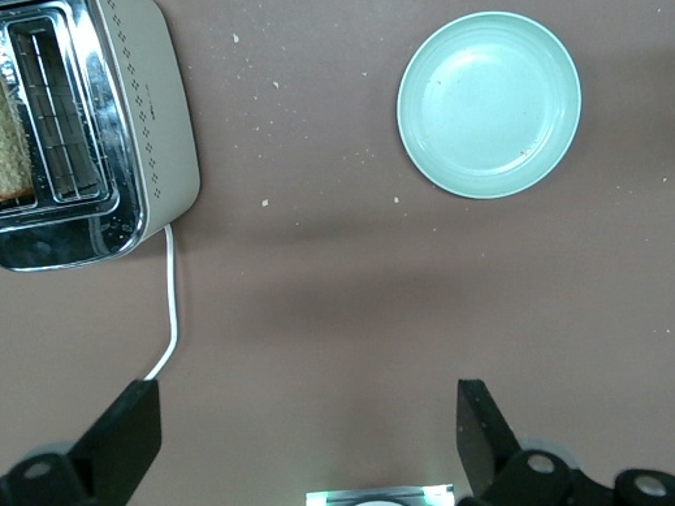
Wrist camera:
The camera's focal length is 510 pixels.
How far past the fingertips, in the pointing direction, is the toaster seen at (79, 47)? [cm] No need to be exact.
Approximately 23 cm
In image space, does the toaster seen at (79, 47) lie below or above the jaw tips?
Above
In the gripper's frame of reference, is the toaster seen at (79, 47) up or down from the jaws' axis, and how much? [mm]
Up: 157 mm
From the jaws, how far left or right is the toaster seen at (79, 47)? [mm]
Left: 187 mm
